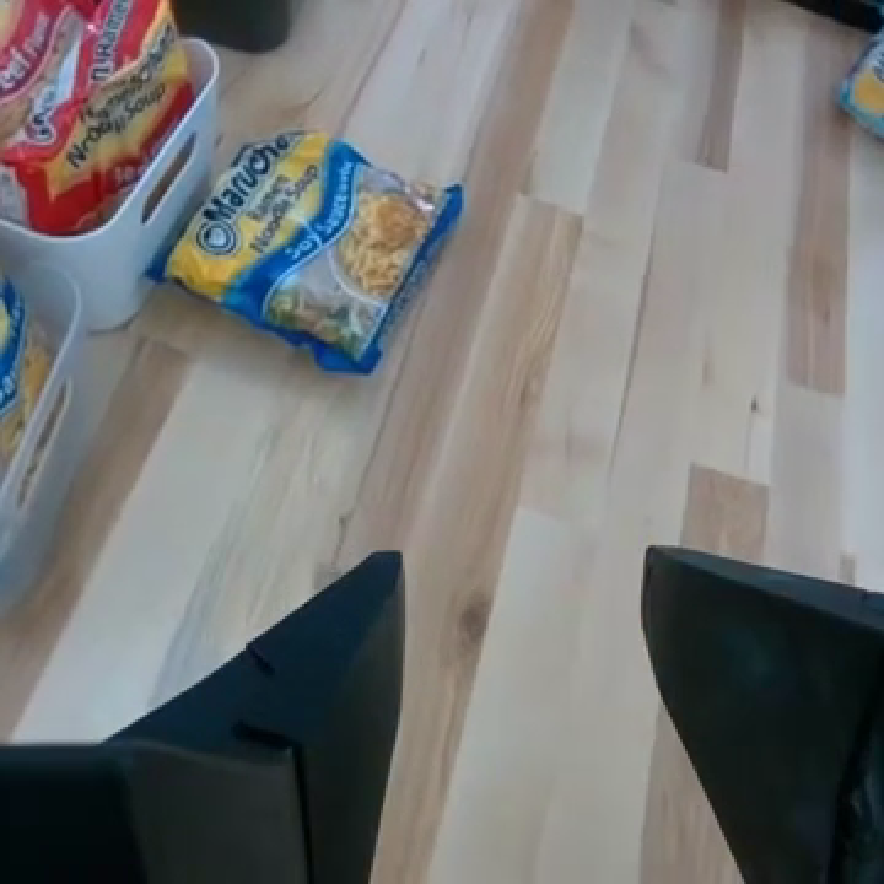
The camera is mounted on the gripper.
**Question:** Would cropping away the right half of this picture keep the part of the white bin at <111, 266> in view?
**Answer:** Yes.

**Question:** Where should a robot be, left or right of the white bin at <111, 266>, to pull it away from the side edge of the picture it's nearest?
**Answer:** Right.

